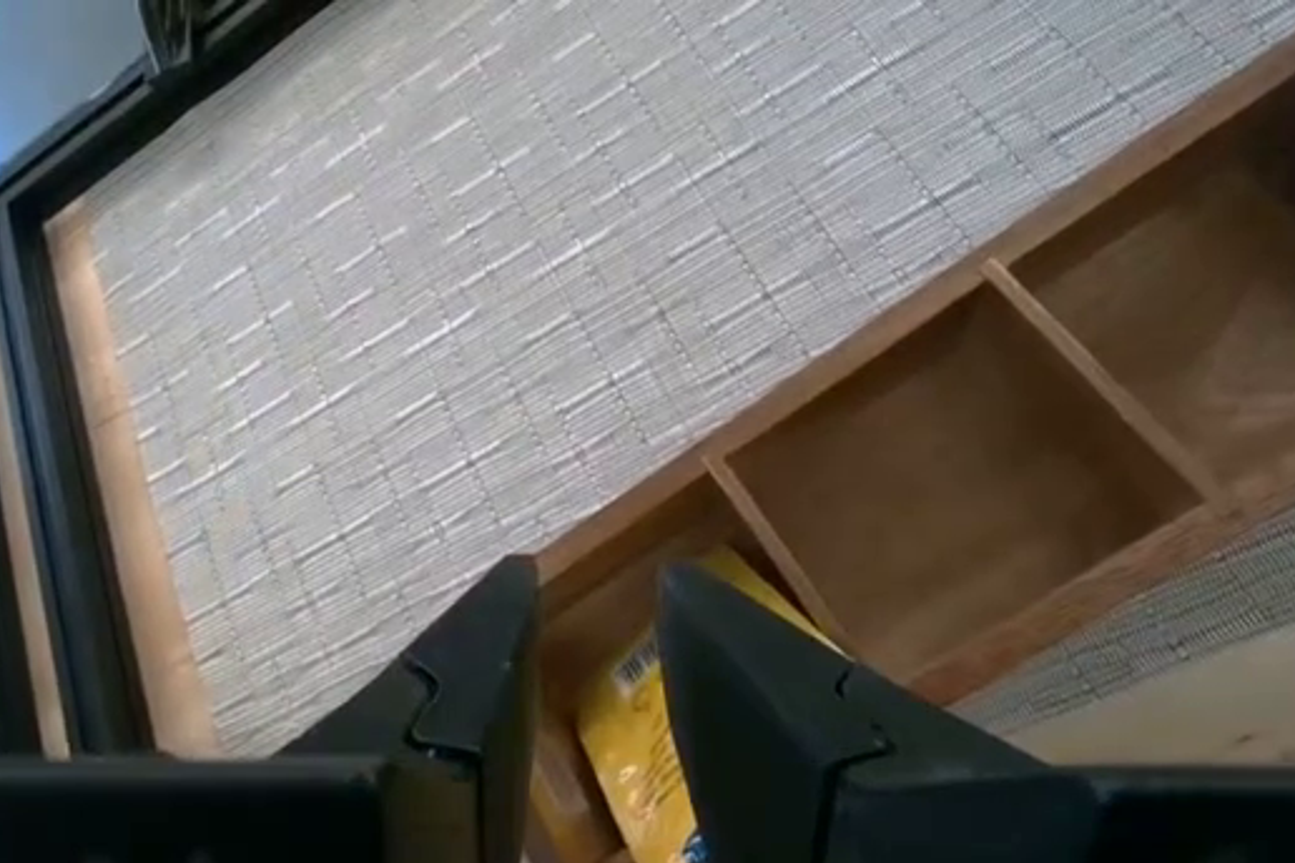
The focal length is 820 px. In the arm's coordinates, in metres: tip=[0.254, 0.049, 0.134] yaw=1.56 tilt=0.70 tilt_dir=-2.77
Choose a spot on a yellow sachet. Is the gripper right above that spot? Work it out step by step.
Yellow sachet: pixel (643, 733)
Where the gripper would land: (718, 654)
Error right in the image ~ -0.016 m
Error up in the image ~ -0.020 m
Image right, in the arm's axes = (cos(yaw), sin(yaw)) = (cos(1.56), sin(1.56)) = (0.011, 1.000)
Image up, in the arm's axes = (-sin(yaw), cos(yaw)) = (-1.000, 0.011)
Move = error right * image right + error up * image up = -0.016 * (0.011, 1.000) + (-0.020) * (-1.000, 0.011) = (0.020, -0.016) m
Goal = tip + move = (0.254, 0.049) + (0.020, -0.016) = (0.274, 0.033) m
Distance to move = sqrt(0.020**2 + (-0.016)**2) = 0.026 m
Lined up (within 0.02 m)? 0.026 >= 0.02, so no
